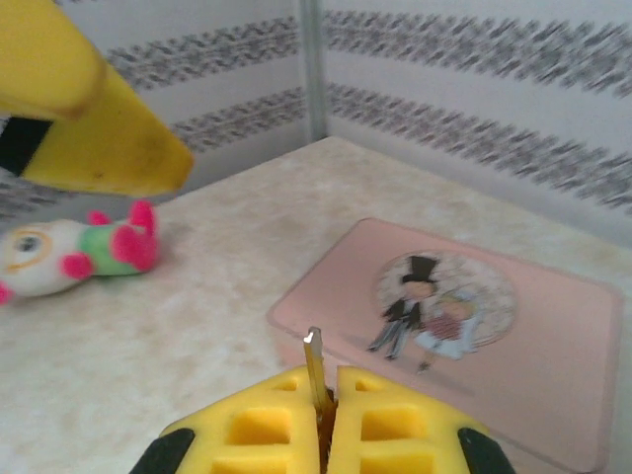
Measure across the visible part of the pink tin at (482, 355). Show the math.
True span ≈ 24.3 cm
Edge pixels: (284, 296), (612, 394)
Apparent span = √((612 - 284)² + (394 - 296)²) = 342 px
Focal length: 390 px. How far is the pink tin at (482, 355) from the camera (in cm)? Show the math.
Depth = focal length · true span / apparent span = 390 · 24.3 / 342 = 27.7 cm
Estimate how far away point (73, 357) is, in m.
0.415
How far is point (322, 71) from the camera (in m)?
0.808
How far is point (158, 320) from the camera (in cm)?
45.0
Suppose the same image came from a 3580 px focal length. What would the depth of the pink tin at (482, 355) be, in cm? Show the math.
Depth = focal length · true span / apparent span = 3580 · 24.3 / 342 = 254.4 cm
